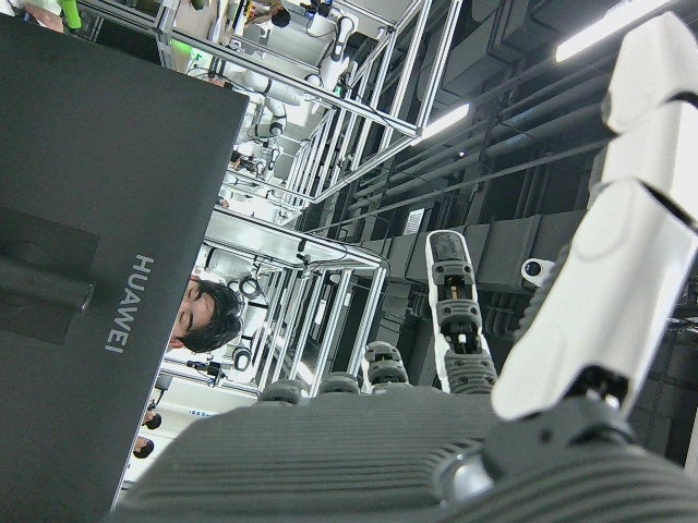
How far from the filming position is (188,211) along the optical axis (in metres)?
0.563

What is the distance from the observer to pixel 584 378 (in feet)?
0.264

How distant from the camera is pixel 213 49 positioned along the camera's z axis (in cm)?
211.3

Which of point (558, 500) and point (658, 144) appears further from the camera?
point (658, 144)

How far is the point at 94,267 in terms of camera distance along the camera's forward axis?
53.6 cm

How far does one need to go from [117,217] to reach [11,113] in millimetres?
156

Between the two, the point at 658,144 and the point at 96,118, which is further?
the point at 96,118

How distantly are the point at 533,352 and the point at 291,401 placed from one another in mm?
74

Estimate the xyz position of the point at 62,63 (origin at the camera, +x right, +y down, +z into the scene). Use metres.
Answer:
(-0.315, -0.221, 0.552)

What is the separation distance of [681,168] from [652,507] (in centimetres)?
5.8

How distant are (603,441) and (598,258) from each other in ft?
0.107

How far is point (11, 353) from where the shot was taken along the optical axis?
0.514 meters

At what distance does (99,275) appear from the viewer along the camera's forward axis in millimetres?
536

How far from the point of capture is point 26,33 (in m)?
0.549

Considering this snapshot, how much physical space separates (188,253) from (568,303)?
0.520 m

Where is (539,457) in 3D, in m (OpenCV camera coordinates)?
(0.027, 0.028, 0.073)

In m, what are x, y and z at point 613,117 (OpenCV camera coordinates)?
(0.057, -0.032, 0.110)

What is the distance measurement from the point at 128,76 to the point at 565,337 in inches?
23.56

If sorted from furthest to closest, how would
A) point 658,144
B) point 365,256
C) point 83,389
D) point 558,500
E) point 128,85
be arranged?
point 365,256, point 128,85, point 83,389, point 658,144, point 558,500

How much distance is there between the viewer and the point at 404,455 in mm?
87

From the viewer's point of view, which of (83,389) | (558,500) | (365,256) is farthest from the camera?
(365,256)

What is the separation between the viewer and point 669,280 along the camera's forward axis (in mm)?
85
